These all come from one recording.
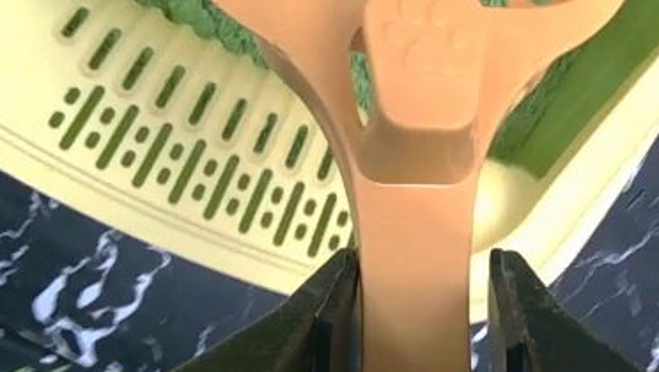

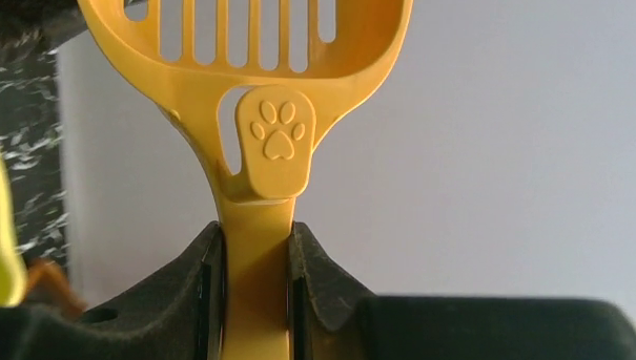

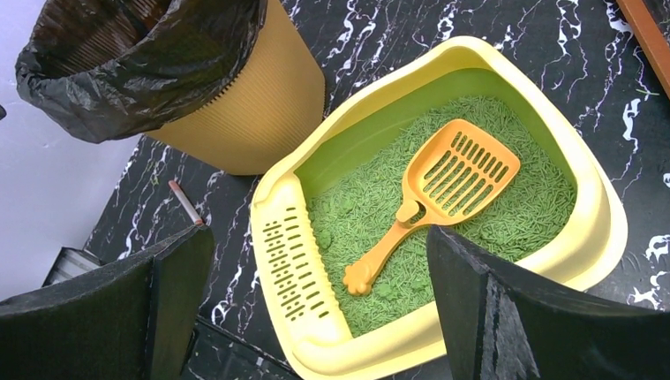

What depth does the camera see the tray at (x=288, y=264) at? ~43.7 cm.
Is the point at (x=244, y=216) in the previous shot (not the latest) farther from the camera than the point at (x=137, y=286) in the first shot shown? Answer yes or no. No.
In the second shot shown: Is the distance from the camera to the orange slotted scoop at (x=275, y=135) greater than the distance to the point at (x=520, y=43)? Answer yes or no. No.
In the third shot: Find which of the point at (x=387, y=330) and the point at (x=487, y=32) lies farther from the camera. The point at (x=487, y=32).
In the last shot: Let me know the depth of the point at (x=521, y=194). ~41.8 cm.
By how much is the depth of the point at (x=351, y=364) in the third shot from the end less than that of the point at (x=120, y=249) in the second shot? 53.8 cm.
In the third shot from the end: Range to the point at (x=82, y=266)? ~39.5 cm.
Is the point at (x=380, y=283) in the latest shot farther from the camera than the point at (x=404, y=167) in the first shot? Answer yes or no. Yes.
